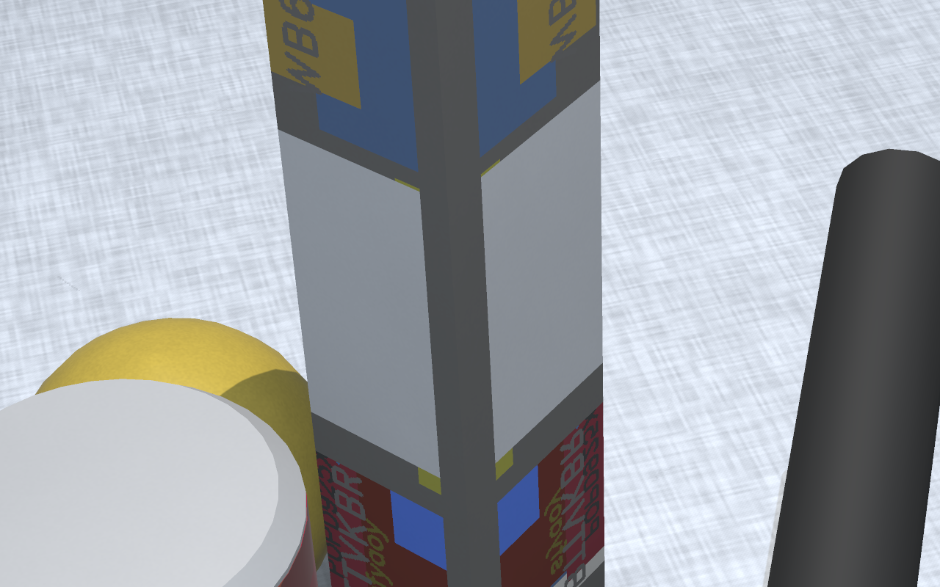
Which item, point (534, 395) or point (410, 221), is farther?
point (534, 395)

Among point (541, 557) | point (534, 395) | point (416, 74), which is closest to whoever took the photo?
point (416, 74)

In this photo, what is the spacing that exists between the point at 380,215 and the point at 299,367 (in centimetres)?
17.1

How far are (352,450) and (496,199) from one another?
0.240ft

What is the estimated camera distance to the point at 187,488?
372mm

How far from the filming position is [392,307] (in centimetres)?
42.6

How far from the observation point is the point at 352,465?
463 millimetres

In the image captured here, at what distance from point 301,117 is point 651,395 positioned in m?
0.18

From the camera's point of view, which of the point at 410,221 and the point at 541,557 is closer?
the point at 410,221

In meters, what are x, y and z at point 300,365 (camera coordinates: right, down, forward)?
(-0.042, 0.018, 0.579)

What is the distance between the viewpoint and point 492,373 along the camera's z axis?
17.09 inches

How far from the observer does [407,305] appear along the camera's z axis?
0.42m

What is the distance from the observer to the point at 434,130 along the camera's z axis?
39.1cm

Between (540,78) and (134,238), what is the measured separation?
0.24 m

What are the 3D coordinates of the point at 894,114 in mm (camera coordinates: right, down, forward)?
(117, -50, 649)

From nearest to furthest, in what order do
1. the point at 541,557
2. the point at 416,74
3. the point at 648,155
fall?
the point at 416,74, the point at 541,557, the point at 648,155

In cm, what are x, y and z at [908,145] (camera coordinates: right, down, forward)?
(11.9, -4.0, 63.8)

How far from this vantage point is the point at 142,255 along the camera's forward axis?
0.61 m

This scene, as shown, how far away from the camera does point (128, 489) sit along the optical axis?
1.223ft

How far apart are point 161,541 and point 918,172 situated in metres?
0.14

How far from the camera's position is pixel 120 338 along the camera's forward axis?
48.5cm

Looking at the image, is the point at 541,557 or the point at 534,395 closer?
the point at 534,395

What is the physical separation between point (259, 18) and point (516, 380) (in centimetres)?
28.5
